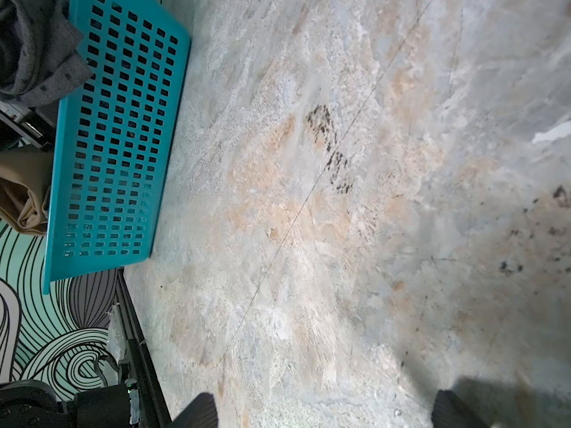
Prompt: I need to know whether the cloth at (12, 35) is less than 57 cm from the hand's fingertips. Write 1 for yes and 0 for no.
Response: 1

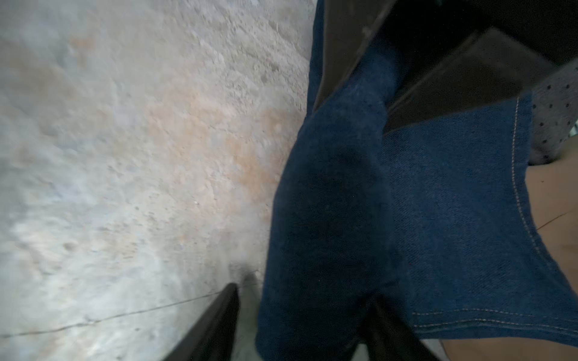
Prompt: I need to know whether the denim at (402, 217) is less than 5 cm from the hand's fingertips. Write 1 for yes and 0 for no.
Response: 0

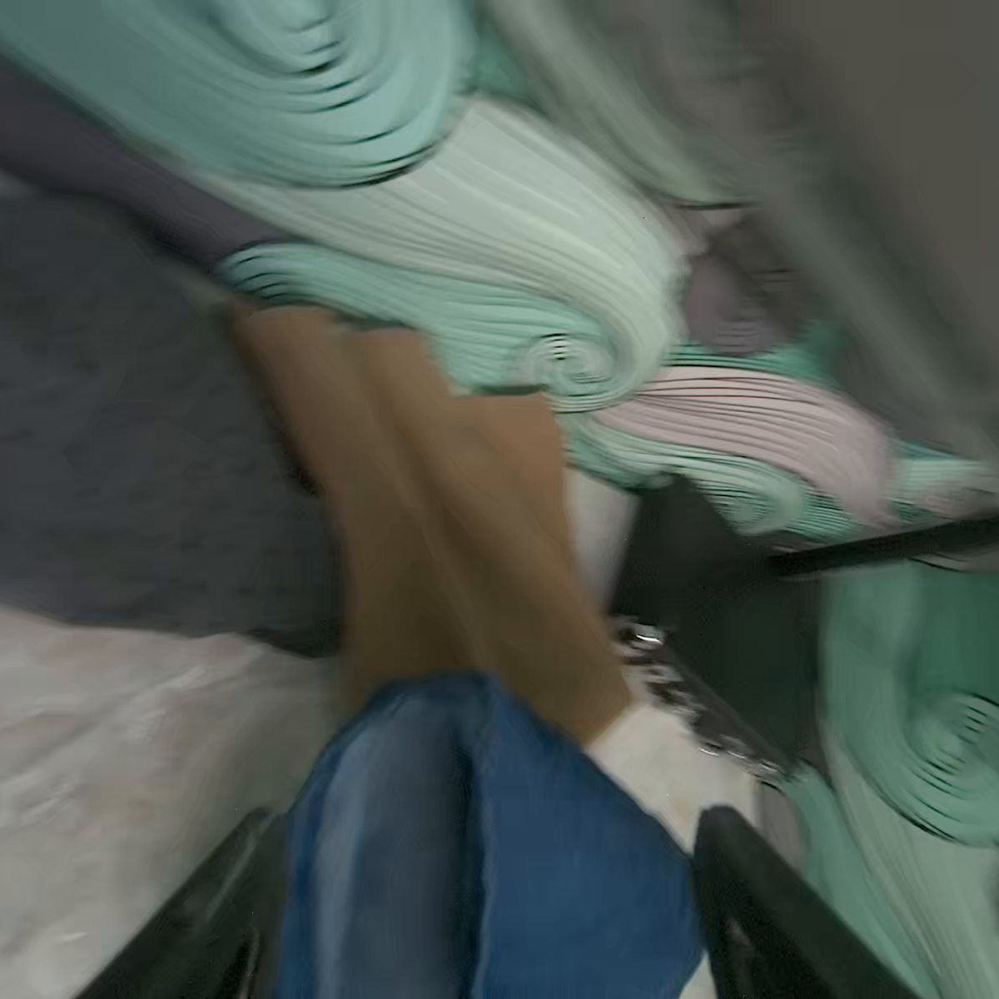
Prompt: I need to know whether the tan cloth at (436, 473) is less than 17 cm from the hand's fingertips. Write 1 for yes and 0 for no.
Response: 0

